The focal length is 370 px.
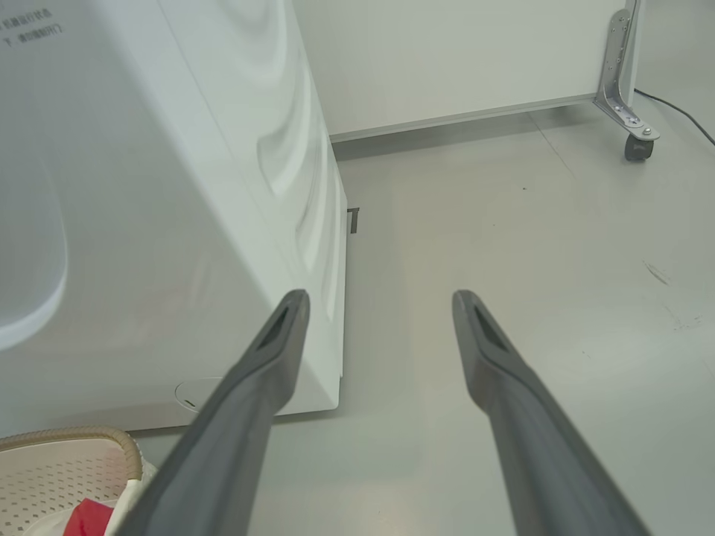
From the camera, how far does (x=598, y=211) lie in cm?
61.4

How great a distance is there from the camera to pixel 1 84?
19.4 cm

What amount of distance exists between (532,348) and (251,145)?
40.0 cm

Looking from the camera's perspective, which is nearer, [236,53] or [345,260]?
[236,53]

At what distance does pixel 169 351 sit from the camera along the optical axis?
33.0cm

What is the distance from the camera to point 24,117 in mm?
190

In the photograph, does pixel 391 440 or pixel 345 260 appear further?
pixel 345 260

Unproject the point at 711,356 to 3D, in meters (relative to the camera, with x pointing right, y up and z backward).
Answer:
(0.413, -0.102, -0.394)

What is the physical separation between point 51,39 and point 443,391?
1.474 feet

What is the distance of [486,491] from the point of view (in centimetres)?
34.9

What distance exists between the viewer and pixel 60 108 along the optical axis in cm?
18.8

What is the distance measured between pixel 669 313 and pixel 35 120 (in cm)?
63.8

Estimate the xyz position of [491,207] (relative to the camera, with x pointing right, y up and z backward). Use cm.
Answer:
(24.9, 11.3, -68.6)

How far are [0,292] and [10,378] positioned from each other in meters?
0.118

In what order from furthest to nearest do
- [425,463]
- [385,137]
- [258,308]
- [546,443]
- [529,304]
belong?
[385,137], [529,304], [425,463], [258,308], [546,443]

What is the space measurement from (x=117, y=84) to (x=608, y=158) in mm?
823

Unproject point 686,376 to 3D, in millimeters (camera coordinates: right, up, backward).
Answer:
(374, -122, -385)

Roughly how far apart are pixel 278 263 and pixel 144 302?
0.109 meters

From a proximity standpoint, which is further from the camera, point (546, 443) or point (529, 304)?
point (529, 304)

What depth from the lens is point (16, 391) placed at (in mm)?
370

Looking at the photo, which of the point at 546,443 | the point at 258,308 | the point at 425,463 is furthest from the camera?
the point at 425,463

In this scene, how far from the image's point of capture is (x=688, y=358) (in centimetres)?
39.9

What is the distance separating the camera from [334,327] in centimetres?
48.8
